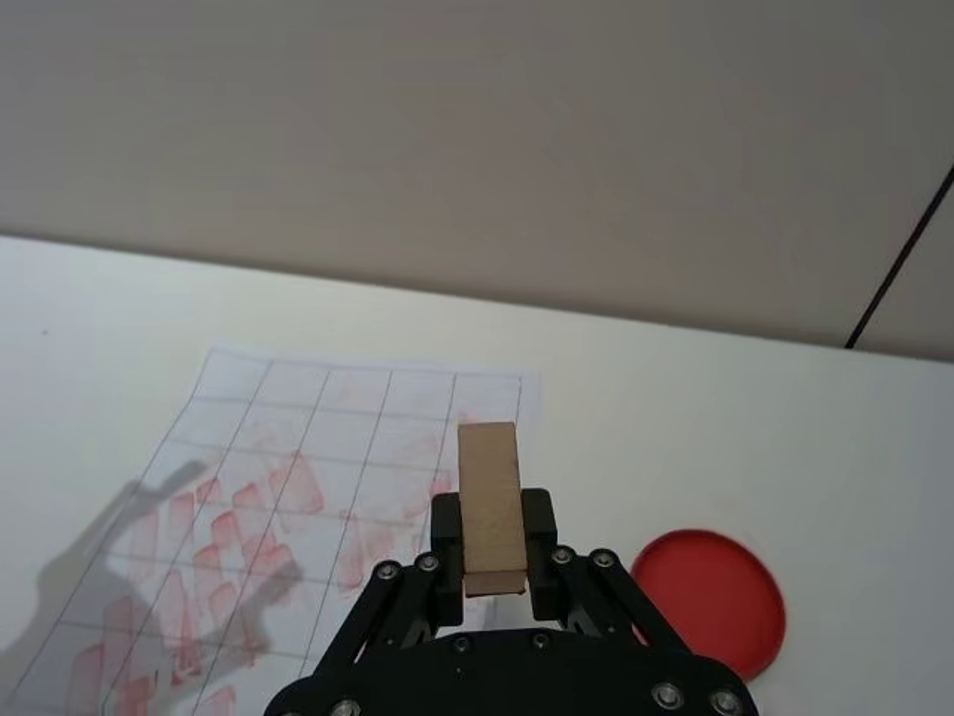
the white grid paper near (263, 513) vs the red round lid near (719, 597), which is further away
the white grid paper
